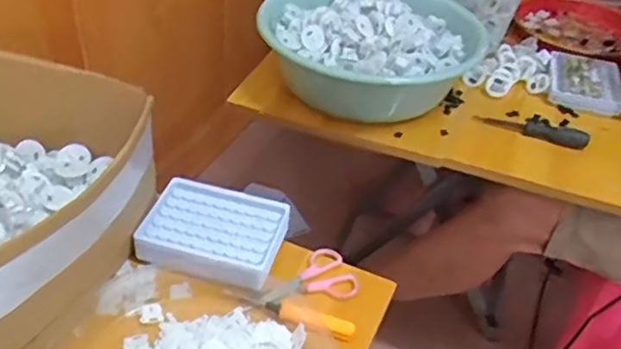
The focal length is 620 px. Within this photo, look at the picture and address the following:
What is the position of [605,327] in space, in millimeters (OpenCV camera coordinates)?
(442, 231, 940)

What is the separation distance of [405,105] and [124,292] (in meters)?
0.417

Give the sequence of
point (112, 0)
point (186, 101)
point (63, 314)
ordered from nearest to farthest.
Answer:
point (63, 314), point (112, 0), point (186, 101)

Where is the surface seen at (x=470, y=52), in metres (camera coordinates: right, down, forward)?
(0.217, -0.166, 0.861)

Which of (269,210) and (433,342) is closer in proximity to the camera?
(269,210)

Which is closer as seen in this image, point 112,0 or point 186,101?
point 112,0

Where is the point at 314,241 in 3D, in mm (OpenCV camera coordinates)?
(8, 152, 1414)

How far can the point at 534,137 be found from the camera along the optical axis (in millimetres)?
846

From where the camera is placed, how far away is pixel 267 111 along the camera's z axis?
83.8cm

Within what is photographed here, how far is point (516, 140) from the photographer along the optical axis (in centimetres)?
84.5

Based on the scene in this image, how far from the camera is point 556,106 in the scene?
894 mm

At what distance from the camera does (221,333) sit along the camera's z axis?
528 mm

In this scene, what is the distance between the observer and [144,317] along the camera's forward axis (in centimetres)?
54.4

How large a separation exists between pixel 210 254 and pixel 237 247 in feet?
0.092

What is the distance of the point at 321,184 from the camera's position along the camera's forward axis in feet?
4.397

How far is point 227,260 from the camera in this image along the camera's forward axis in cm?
57.8

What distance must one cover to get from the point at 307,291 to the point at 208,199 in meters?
0.143

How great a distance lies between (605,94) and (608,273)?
253 millimetres

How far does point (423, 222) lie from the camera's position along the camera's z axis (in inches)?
54.50

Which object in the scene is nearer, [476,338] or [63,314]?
[63,314]

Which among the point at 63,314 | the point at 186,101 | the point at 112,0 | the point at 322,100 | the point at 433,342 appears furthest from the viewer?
the point at 186,101

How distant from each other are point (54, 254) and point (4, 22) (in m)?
0.495

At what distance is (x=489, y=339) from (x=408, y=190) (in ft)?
1.066
